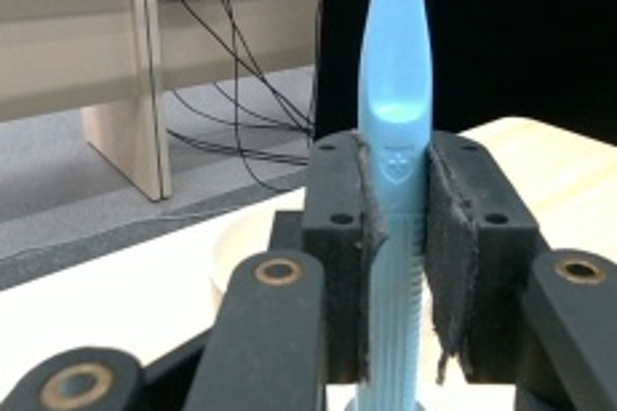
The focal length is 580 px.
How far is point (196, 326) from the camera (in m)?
0.290
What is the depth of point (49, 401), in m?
0.054
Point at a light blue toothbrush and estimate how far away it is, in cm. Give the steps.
Location: (396, 100)
Opposite edges: (363, 138), (429, 139)
Apparent size = sqrt((429 - 363)^2 + (139 - 138)^2) = 66 px
Physical size ≈ 1.2 cm
Distance = focal length * physical size / apparent size = 580 * 1.2 / 66 = 10.5 cm
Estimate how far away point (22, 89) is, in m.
1.310
